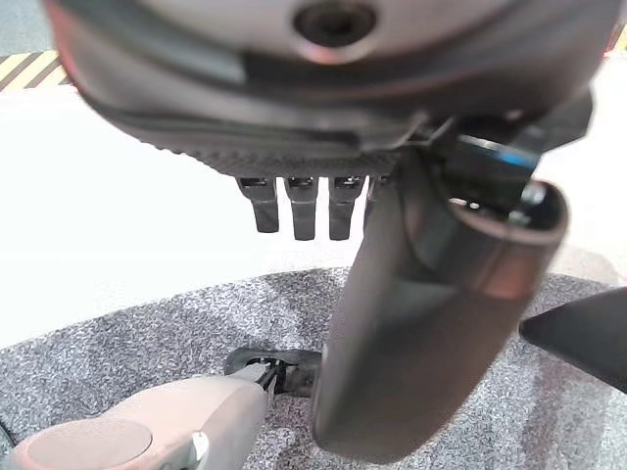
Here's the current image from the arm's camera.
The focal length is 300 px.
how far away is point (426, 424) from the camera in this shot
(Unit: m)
0.065 meters
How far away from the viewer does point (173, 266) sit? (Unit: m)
0.474 meters
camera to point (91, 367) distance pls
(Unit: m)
0.435 meters
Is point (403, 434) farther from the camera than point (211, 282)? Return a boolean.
False
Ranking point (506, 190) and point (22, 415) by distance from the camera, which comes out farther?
Point (22, 415)
